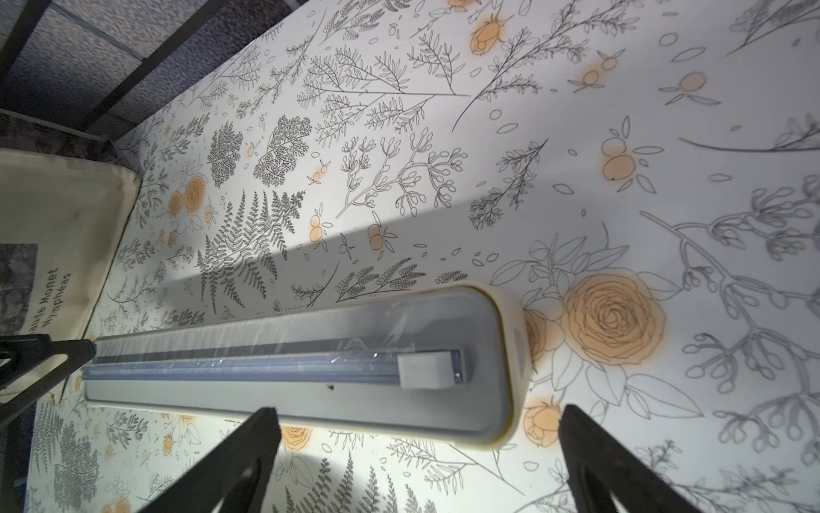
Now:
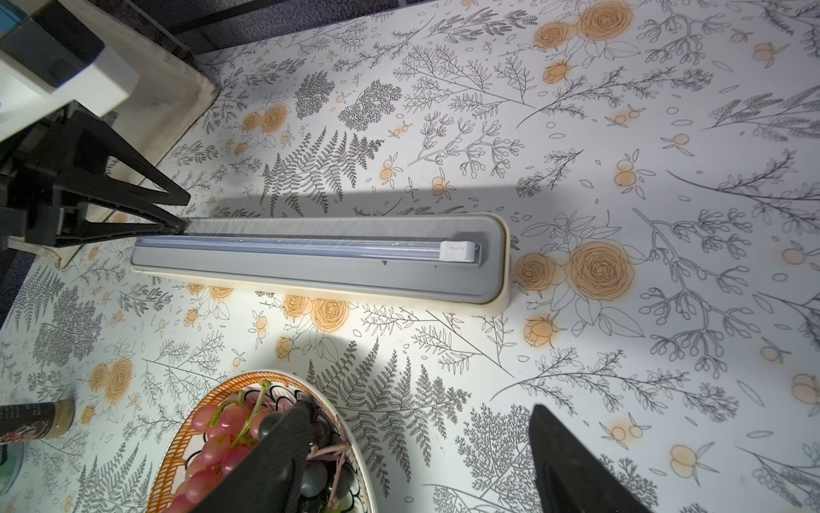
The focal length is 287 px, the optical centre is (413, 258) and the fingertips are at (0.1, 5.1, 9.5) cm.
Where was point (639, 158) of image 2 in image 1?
[632, 131]
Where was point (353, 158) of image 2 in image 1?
[279, 222]
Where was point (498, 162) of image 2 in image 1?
[440, 186]
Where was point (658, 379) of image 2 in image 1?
[742, 485]
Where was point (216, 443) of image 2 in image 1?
out of view
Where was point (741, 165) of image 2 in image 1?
[807, 98]
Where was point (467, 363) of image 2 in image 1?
[459, 478]
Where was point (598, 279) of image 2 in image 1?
[612, 332]
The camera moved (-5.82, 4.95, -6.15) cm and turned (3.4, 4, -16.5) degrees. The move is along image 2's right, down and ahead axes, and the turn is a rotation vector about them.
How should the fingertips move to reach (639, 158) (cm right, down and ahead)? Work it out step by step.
Same point in image 1: (632, 131)
Lens distortion: small
Corrected for the turn = (632, 131) rotated by (-3.4, -4, 16.5) degrees = (621, 216)
Disparity in y = 216 - 158 = 58 px
Pixels from centre = 216 - 258 = -42 px
Depth = (focal length * move down - pixels from centre * move ahead) / disparity = (287 * 4.95 - (-42) * (-6.15)) / 58 = (1420.65 - 258.3) / 58 = 1162.35 / 58 = 20.0 cm
Right of the camera: about 15.7 cm
Down from the camera: about -6.5 cm
From the fingertips = (right, down, depth) - fingertips = (15.7, -6.5, 20.0) - (0.1, 5.1, 9.5) = (15.6, -11.6, 10.5) cm
Between the fingers? no
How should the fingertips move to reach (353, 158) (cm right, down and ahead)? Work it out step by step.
Same point in image 1: (279, 222)
Lens distortion: small
Corrected for the turn = (279, 222) rotated by (-3.4, -4, 16.5) degrees = (269, 198)
Disparity in x = 269 - 353 = -84 px
Pixels from centre = 269 - 413 = -144 px
Depth = (focal length * move right - pixels from centre * move ahead) / disparity = (287 * (-5.82) - (-144) * (-6.15)) / (-84) = (-1670.34 - 885.6) / (-84) = -2555.94 / (-84) = 30.4 cm
Right of the camera: about -6.4 cm
Down from the camera: about -9.9 cm
From the fingertips = (right, down, depth) - fingertips = (-6.4, -9.9, 30.4) - (0.1, 5.1, 9.5) = (-6.5, -15.0, 20.9) cm
Between the fingers? no
